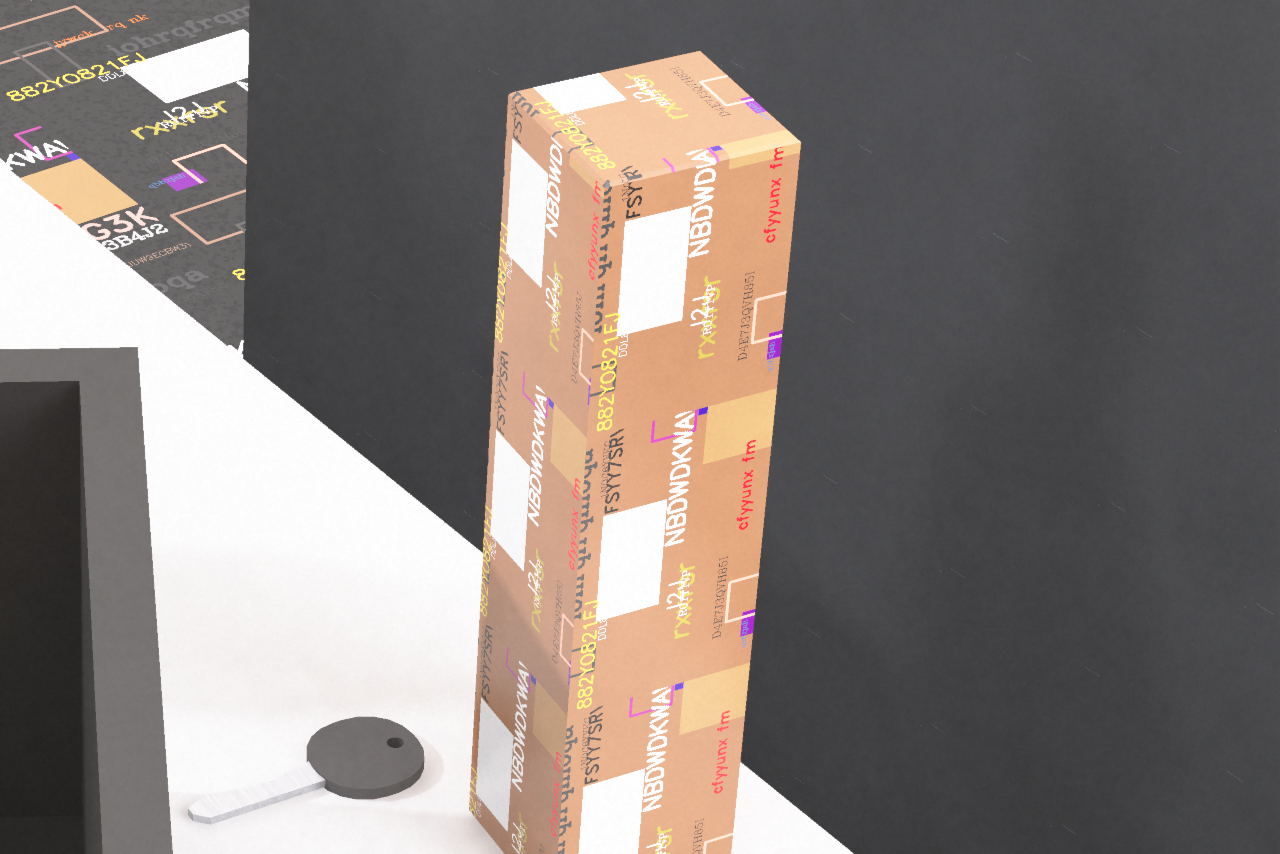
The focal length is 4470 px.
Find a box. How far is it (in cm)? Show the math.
Position in the image: (628, 458)
Endpoints: (489, 446), (769, 461)
Size in pixels = sqrt((769 - 489)^2 + (461 - 446)^2) = 280 px
Actual size: about 6.1 cm
Distance from the camera = focal length * actual size / size in pixels = 4470 * 6.1 / 280 = 97.4 cm
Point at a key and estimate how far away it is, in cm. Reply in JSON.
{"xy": [332, 766], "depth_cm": 102.4}
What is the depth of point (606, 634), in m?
0.951
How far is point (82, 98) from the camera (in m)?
2.532
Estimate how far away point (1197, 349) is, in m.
1.344
